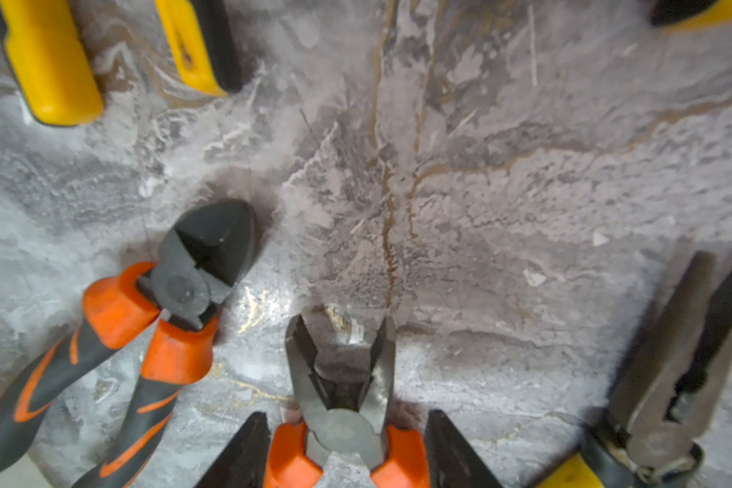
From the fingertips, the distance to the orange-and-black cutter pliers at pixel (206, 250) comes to 6.9 cm.
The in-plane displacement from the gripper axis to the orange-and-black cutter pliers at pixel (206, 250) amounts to 4.2 cm to the left and 5.2 cm up.
